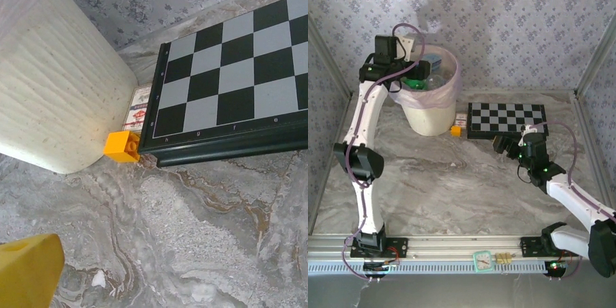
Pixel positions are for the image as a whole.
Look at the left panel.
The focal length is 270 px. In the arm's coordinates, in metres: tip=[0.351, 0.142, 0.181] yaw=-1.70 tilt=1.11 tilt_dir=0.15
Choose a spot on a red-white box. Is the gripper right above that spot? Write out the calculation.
Red-white box: at (138, 107)
Going straight down, the gripper lands at: (293, 288)
Offset right in the image ≈ -0.158 m
Offset up in the image ≈ 0.240 m
Image right, in the arm's axes = (cos(yaw), sin(yaw)) = (cos(-1.70), sin(-1.70)) = (-0.129, -0.992)
Image up, in the arm's axes = (-sin(yaw), cos(yaw)) = (0.992, -0.129)
Move = offset right · image right + offset up · image up = -0.158 · (-0.129, -0.992) + 0.240 · (0.992, -0.129) = (0.258, 0.126) m
Target = tip + move = (0.351, 0.142) + (0.258, 0.126) = (0.609, 0.268) m
Length of the move = √(0.258² + 0.126²) = 0.287 m
Lined up (within 0.02 m)? 0.287 ≥ 0.02, so no
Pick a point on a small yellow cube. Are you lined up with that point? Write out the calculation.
Small yellow cube: at (121, 147)
Going straight down, the gripper lands at: (293, 288)
Offset right in the image ≈ -0.168 m
Offset up in the image ≈ 0.167 m
Image right, in the arm's axes = (cos(yaw), sin(yaw)) = (cos(-1.70), sin(-1.70)) = (-0.129, -0.992)
Image up, in the arm's axes = (-sin(yaw), cos(yaw)) = (0.992, -0.129)
Move = offset right · image right + offset up · image up = -0.168 · (-0.129, -0.992) + 0.167 · (0.992, -0.129) = (0.187, 0.145) m
Target = tip + move = (0.351, 0.142) + (0.187, 0.145) = (0.538, 0.287) m
Length of the move = √(0.187² + 0.145²) = 0.237 m
Lined up (within 0.02 m)? 0.237 ≥ 0.02, so no
